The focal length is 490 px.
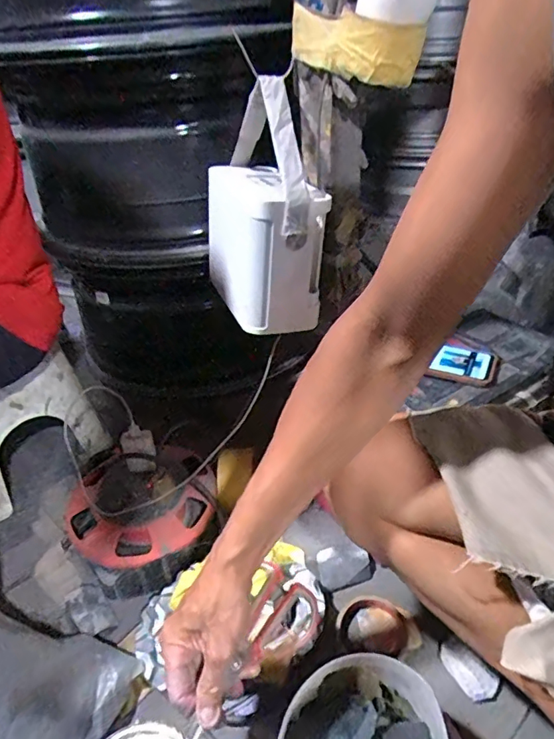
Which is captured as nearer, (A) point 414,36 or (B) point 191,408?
(A) point 414,36

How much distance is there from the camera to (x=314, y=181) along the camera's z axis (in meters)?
0.581

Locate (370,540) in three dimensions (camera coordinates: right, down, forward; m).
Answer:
(0.091, 0.167, 0.478)

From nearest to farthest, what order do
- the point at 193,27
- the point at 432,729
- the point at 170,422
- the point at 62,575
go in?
the point at 432,729 → the point at 193,27 → the point at 62,575 → the point at 170,422

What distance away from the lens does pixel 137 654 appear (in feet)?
1.857

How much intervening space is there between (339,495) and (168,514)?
0.899 ft

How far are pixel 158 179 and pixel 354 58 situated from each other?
1.192 ft

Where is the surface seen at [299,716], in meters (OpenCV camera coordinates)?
(0.022, 0.337, 0.478)

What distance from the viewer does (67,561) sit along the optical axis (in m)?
0.679

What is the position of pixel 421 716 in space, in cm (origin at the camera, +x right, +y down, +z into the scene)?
(13.5, 32.4, 45.8)

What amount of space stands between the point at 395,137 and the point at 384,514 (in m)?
0.986

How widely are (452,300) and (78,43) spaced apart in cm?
54.8

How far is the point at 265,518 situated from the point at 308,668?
0.852 ft

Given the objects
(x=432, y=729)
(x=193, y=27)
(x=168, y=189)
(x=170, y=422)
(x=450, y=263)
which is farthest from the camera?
(x=170, y=422)

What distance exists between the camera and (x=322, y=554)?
66.9 cm

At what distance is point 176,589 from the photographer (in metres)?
0.590

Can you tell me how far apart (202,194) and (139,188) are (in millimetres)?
96

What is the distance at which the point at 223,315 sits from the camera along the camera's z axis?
94.9cm

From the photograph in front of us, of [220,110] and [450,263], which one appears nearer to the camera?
[450,263]

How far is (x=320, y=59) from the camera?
0.505 meters

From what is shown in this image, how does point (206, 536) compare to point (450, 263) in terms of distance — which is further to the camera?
point (206, 536)

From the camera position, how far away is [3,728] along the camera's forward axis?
45.0 cm

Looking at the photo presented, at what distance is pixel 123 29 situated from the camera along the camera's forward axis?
59.4 centimetres
